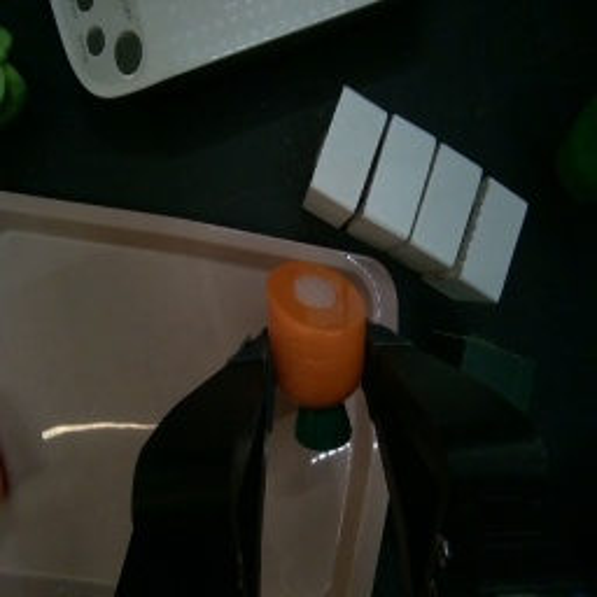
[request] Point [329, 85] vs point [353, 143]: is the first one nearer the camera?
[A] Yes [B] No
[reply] [B]
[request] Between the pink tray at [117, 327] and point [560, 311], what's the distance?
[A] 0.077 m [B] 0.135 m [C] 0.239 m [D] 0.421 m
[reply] [C]
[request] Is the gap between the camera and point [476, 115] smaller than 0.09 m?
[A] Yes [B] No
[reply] [B]
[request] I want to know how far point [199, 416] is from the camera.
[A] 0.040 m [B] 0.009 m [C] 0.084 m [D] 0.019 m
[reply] [C]
